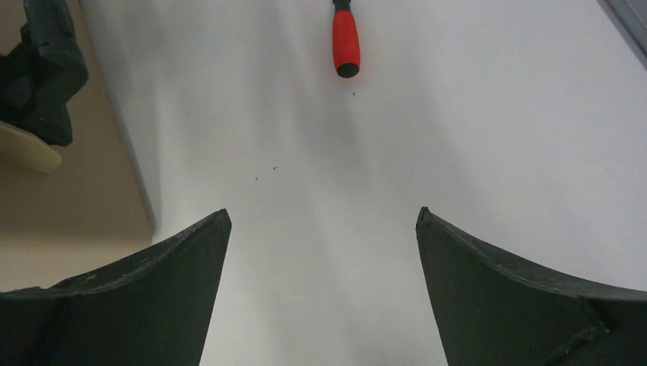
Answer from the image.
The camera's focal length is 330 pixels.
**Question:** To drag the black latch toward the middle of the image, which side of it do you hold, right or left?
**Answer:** right

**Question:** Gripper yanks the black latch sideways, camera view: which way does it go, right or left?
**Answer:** right

